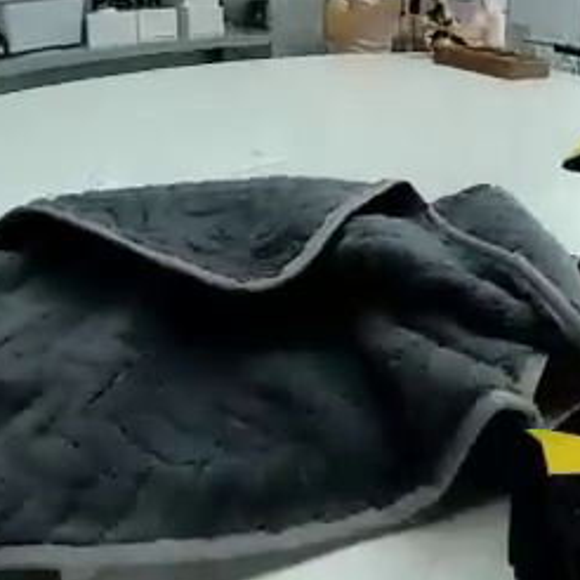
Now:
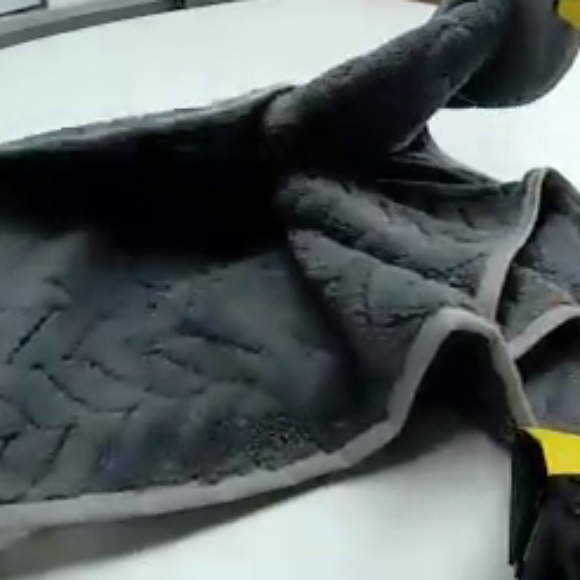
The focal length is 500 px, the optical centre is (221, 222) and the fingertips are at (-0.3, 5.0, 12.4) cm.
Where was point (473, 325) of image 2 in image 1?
[516, 405]
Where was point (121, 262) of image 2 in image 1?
[183, 324]
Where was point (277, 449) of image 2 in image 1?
[333, 504]
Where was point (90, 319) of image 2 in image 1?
[162, 377]
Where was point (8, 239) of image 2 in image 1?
[69, 290]
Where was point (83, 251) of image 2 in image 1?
[146, 310]
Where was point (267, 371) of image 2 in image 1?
[327, 434]
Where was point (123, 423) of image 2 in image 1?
[195, 475]
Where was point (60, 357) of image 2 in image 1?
[132, 411]
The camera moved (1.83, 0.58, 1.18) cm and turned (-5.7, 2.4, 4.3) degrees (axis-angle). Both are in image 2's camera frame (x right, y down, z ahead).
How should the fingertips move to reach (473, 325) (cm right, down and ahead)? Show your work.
In image 1: (516, 405)
Lens distortion: too large to triangulate
Depth ≈ 11.6 cm
Right of the camera ≈ 6.6 cm
Down from the camera ≈ 2.7 cm
From the fingertips = (right, down, depth) - fingertips = (6.6, 2.7, 11.6) - (-0.3, 5.0, 12.4) = (6.9, -2.3, -0.8) cm
If I closed now, would that point be between the fingertips? no
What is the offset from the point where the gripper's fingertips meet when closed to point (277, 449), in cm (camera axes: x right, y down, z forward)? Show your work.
In image 1: (333, 504)
Lens distortion: too large to triangulate
Depth ≈ 13.3 cm
Right of the camera ≈ 1.6 cm
Down from the camera ≈ 6.5 cm
From the fingertips = (right, down, depth) - fingertips = (1.6, 6.5, 13.3) - (-0.3, 5.0, 12.4) = (1.9, 1.5, 0.9) cm
If I closed now, would that point be between the fingertips? maybe
